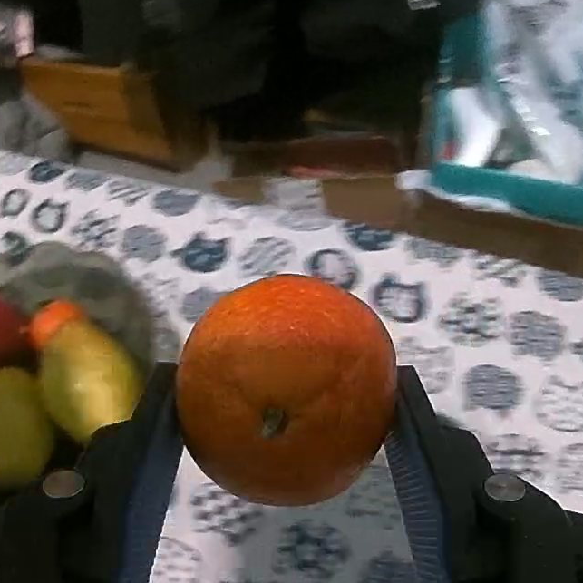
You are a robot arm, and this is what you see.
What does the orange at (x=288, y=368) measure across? 4.1 cm.
